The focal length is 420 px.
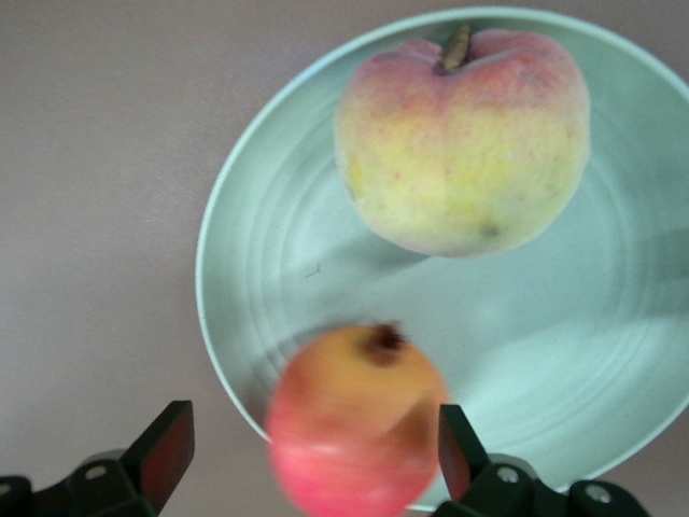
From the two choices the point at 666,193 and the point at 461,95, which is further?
the point at 666,193

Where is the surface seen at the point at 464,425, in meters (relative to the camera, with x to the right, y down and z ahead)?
(0.037, 0.052, 0.129)

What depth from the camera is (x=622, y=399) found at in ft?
0.681

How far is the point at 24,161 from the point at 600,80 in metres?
0.257

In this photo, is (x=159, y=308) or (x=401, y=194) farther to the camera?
(x=159, y=308)

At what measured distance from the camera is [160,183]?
198 mm

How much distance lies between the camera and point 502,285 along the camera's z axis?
0.201 metres

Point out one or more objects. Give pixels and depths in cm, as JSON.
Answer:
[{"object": "peach", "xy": [463, 139], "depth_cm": 11.7}]

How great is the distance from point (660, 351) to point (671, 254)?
0.049 metres

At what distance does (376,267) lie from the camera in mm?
201

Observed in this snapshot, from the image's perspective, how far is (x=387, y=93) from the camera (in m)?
0.127

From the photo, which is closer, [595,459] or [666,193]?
[666,193]

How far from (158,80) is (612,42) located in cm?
17.9

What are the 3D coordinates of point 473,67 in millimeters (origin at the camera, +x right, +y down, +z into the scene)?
(38, -58, 124)

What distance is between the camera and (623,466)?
9.15 inches

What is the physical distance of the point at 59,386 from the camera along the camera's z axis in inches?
9.41

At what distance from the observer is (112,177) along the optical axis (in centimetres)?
19.9

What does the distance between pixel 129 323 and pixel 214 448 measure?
9.0 cm
